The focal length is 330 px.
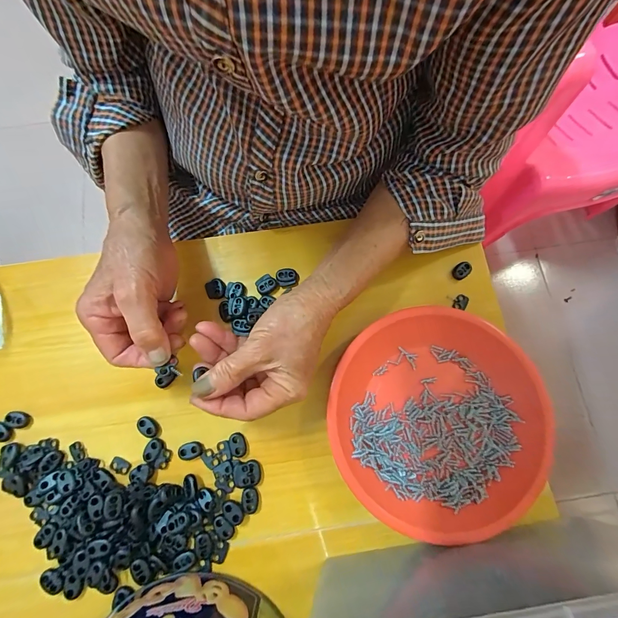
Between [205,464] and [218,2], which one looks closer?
[218,2]

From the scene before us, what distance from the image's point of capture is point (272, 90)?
7.70 inches

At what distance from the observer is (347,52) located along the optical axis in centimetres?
17.4

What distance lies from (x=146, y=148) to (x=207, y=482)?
1.050 feet

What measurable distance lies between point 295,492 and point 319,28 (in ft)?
1.116

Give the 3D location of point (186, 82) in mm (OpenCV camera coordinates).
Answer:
(-105, -195, 287)

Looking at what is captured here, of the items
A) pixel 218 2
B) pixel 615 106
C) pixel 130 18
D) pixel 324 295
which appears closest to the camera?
pixel 218 2

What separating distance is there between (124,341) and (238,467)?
148mm

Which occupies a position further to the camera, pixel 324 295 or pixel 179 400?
pixel 179 400

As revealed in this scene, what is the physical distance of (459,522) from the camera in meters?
0.282

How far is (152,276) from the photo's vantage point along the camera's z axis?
0.255 meters

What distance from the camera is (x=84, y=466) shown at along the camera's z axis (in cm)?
30.5

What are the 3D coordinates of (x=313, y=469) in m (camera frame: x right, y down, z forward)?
(0.005, 0.149, 0.310)

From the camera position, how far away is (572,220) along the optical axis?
0.874 m

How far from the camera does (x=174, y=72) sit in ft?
0.939

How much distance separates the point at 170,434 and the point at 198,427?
26mm

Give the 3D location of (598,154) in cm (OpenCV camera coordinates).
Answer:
(51.5, -27.6, 59.3)

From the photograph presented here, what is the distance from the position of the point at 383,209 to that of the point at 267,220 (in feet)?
0.425

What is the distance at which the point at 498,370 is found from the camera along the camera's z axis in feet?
1.044

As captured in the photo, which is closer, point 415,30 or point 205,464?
point 415,30

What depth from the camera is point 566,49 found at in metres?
0.198

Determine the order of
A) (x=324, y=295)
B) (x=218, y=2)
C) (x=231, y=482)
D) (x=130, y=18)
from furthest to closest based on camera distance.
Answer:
(x=231, y=482)
(x=324, y=295)
(x=130, y=18)
(x=218, y=2)

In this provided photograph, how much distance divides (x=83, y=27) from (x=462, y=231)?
0.374 metres
